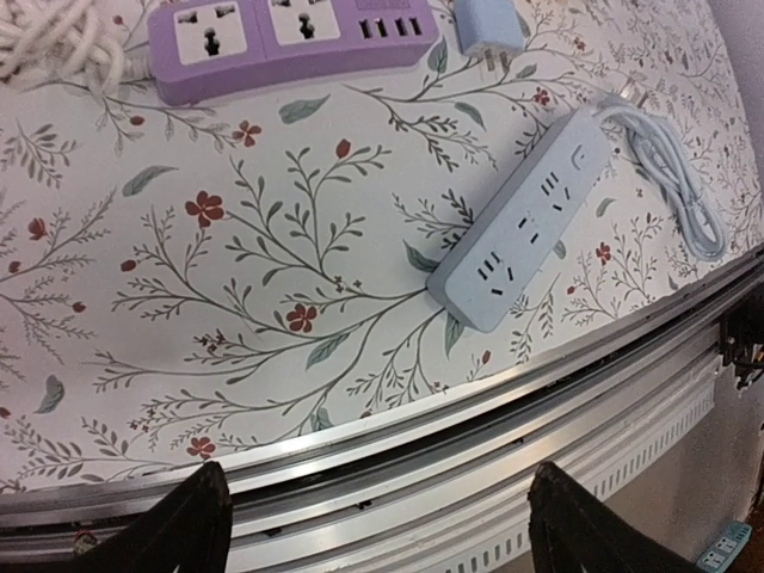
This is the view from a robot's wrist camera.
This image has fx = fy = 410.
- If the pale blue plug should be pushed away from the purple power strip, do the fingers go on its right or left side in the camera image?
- left
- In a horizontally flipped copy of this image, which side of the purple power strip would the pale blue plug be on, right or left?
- left
